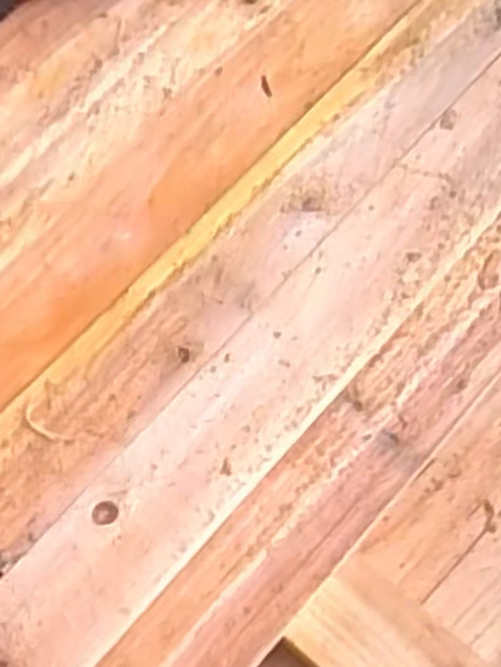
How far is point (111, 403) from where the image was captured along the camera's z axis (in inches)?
15.18

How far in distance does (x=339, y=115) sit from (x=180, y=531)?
0.220 metres

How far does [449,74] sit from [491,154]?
5.1cm

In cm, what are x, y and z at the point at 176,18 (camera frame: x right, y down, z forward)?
(-3.7, -16.0, 47.3)

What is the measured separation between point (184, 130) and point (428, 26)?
138 millimetres

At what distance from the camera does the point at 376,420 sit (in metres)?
0.397

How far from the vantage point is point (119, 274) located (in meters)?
0.413

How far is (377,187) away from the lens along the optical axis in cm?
42.4

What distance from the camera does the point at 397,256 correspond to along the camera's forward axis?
40.9 centimetres

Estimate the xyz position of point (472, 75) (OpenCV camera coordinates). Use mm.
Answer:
(113, -130, 450)

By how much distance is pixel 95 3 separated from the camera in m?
0.480

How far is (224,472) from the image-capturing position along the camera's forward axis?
1.215 ft

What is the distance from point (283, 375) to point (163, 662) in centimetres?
13.5

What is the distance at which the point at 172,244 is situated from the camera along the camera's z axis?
16.32 inches

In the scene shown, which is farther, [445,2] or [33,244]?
[445,2]

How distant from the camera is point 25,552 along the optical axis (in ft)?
1.182

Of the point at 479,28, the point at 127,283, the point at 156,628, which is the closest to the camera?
the point at 156,628

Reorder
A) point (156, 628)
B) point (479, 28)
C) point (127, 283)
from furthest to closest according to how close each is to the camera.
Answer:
point (479, 28) → point (127, 283) → point (156, 628)

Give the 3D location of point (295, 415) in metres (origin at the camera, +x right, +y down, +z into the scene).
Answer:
(0.020, 0.036, 0.380)

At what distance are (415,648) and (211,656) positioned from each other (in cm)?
9.3

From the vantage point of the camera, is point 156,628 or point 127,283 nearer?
point 156,628

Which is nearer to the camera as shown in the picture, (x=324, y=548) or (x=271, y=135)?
(x=324, y=548)

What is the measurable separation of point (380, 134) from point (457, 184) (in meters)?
0.046
